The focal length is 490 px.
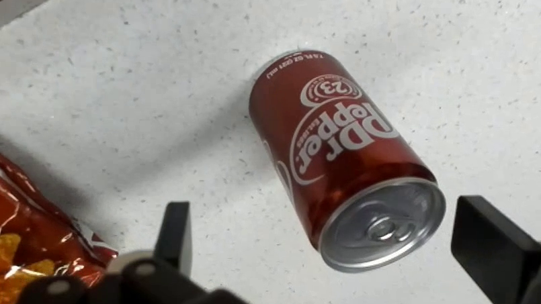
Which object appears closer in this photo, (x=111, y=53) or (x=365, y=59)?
(x=111, y=53)

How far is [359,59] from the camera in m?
0.275

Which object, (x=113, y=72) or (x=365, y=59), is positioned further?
(x=365, y=59)

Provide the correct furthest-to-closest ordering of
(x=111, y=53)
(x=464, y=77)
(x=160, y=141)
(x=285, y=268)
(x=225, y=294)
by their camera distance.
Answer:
(x=285, y=268)
(x=464, y=77)
(x=160, y=141)
(x=111, y=53)
(x=225, y=294)

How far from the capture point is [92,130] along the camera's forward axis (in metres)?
0.250

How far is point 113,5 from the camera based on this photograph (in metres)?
0.215

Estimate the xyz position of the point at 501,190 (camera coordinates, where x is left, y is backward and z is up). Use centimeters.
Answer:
(-17.8, -39.8, -3.1)

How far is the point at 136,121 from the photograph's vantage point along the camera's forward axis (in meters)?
0.255

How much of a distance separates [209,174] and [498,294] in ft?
0.606

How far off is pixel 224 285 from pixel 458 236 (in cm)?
24.0

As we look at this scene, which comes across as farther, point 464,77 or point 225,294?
point 464,77

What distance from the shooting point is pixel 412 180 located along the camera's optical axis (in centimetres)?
19.0

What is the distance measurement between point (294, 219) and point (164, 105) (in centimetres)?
13.6

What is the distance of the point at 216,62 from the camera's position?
9.75 inches

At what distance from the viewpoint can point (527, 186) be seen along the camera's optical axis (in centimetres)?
40.4

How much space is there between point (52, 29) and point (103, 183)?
0.310 ft

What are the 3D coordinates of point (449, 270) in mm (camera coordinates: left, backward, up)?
(-161, -457, -107)

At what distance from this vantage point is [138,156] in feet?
0.882

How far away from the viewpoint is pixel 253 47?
0.249 meters

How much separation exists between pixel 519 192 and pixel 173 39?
31.0 cm

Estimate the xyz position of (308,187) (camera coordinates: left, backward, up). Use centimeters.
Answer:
(-1.5, -20.0, -1.4)

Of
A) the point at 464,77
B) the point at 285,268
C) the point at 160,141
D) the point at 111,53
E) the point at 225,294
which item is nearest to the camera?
the point at 225,294
